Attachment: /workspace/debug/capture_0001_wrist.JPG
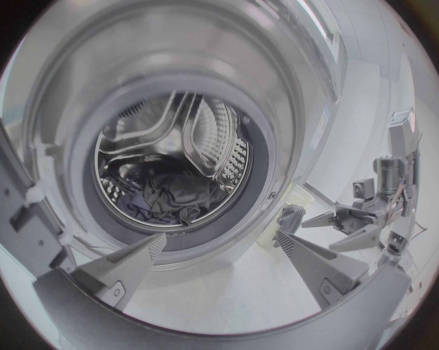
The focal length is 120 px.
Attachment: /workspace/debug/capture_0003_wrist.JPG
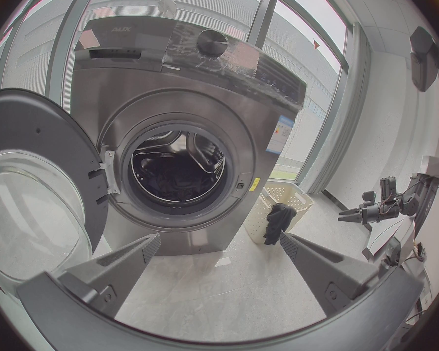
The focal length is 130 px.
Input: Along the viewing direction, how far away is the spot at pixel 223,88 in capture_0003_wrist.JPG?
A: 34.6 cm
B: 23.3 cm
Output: B
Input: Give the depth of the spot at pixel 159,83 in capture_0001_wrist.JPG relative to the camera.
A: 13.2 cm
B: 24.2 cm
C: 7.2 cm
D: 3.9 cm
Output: C
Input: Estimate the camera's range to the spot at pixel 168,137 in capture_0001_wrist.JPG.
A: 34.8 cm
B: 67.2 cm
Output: A
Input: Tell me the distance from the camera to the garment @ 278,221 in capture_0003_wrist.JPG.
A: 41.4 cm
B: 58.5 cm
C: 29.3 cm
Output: B
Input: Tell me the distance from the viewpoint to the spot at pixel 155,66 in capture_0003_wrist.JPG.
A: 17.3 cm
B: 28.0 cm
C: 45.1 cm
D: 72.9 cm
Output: A
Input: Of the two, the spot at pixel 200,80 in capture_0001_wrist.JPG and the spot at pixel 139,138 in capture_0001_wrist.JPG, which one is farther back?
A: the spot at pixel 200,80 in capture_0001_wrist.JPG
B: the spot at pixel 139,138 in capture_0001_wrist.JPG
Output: B
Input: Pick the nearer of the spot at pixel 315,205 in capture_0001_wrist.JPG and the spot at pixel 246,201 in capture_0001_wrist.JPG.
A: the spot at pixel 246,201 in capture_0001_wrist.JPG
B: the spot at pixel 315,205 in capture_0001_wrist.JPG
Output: A
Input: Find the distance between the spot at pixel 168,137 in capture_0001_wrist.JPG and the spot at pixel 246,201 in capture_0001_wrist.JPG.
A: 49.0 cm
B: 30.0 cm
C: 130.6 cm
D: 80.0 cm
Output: B
